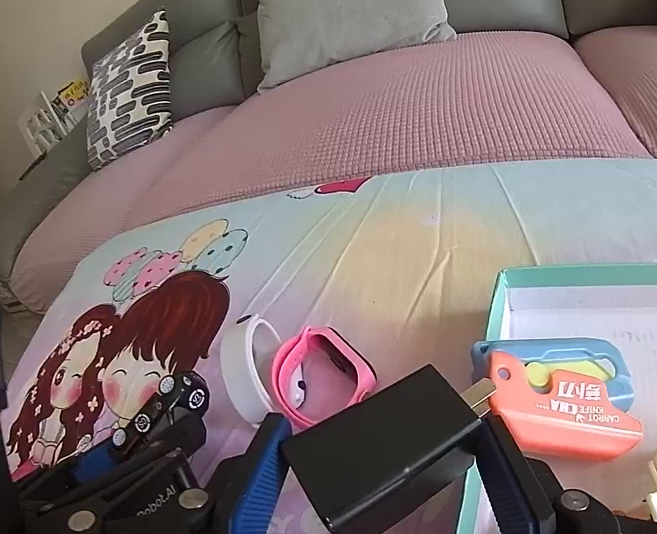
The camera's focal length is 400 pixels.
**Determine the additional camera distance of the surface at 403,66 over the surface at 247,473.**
about 47.4 centimeters

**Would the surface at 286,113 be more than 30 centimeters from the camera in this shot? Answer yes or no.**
yes

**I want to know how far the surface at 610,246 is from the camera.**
about 19.4 centimeters

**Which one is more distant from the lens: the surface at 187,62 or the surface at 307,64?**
the surface at 187,62

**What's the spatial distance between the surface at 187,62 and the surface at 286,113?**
about 60.7 centimeters

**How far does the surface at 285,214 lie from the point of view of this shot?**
about 35.9 centimeters

